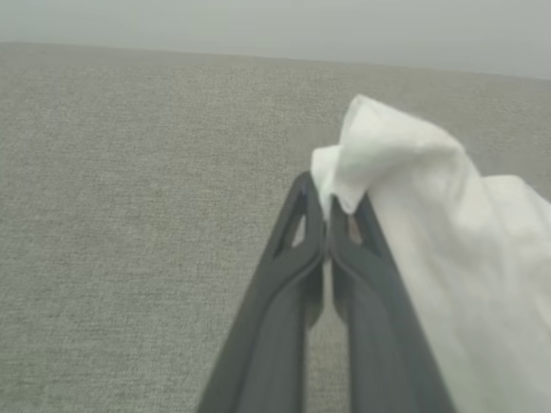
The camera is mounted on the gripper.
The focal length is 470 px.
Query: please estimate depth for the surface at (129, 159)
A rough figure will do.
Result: That's 31 centimetres.
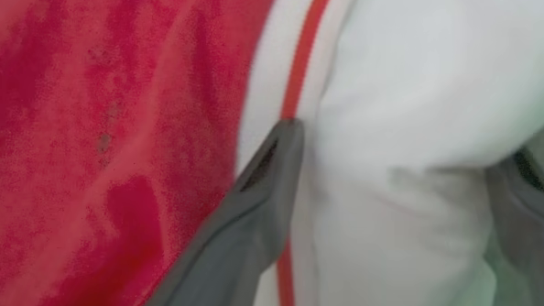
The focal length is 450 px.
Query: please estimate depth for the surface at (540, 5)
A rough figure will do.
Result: That's 9 centimetres.
